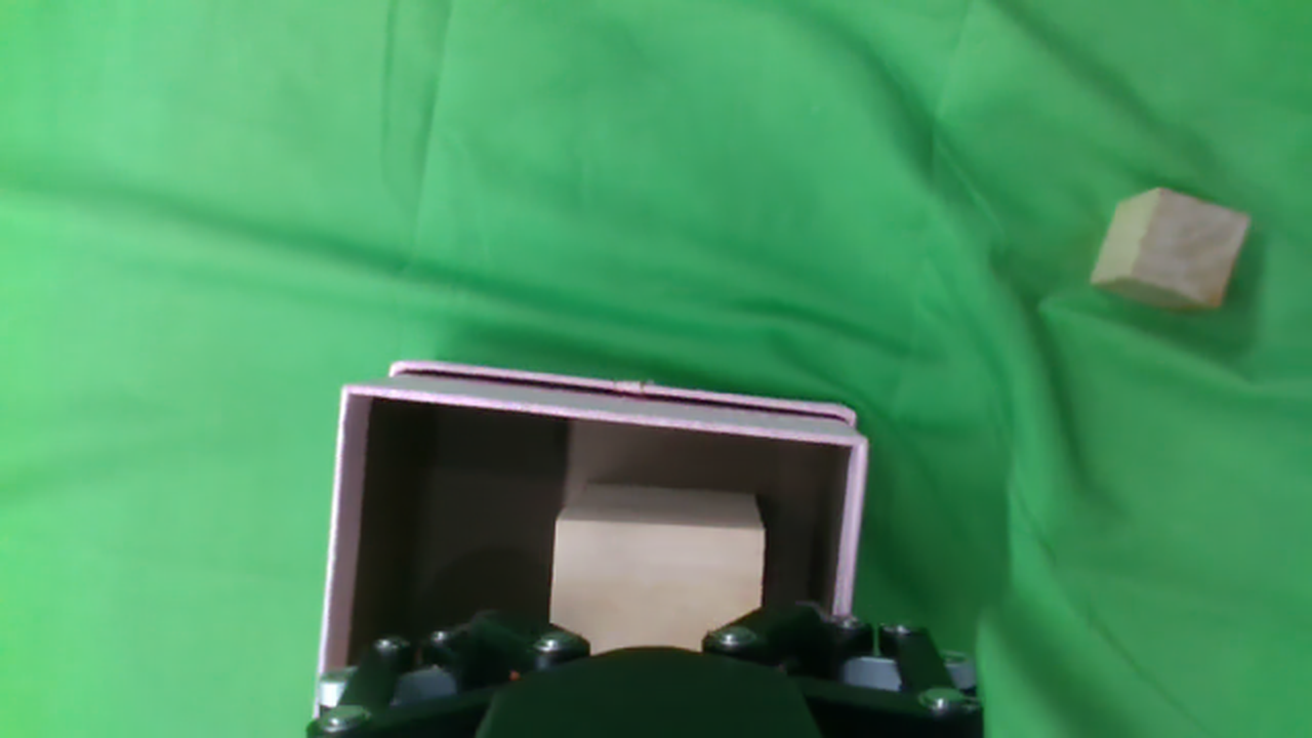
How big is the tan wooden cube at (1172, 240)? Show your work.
True size ≈ 3.5 cm
Opposite edges: (1153, 303), (1187, 197)
Size in pixels = √((1187 − 1153)² + (303 − 197)²) = 111 px
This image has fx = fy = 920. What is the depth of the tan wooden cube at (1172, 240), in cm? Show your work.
Depth = focal length × true size / size in pixels = 920 × 3.5 / 111 = 29.0 cm
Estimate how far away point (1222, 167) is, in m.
0.320
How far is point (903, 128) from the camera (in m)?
0.324
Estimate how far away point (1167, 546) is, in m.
0.321
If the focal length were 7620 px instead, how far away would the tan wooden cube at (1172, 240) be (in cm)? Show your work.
Depth = focal length × true size / size in pixels = 7620 × 3.5 / 111 = 240.3 cm
